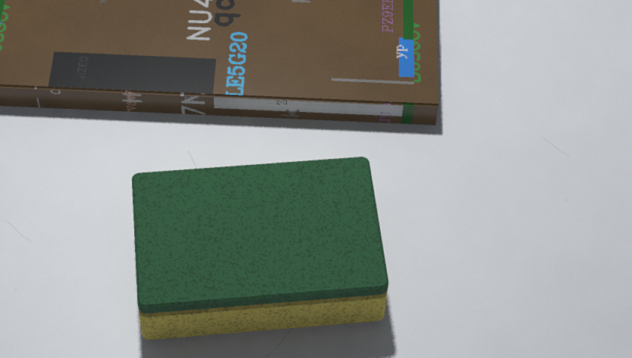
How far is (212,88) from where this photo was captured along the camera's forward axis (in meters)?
0.611

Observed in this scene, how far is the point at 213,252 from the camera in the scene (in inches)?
21.62

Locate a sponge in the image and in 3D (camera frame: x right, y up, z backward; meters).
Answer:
[257, 247], at (-0.022, -0.026, -0.551)

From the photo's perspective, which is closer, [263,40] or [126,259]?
[126,259]

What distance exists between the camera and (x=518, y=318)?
0.569 metres

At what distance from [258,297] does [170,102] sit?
0.115 m

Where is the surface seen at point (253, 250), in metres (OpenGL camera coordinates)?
(-0.024, -0.027, -0.550)

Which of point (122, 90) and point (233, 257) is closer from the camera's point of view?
point (233, 257)

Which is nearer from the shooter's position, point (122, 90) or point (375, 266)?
point (375, 266)

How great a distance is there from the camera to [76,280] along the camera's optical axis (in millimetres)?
572

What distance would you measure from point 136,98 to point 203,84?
2.9 centimetres

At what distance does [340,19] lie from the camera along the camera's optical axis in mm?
635

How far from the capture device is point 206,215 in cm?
55.9

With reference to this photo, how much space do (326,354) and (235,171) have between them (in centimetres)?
8.1

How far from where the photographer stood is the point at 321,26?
0.633m

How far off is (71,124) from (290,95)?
95 millimetres

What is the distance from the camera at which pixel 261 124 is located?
24.37 inches

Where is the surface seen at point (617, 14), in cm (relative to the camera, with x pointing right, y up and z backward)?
(13.8, 7.5, -66.1)
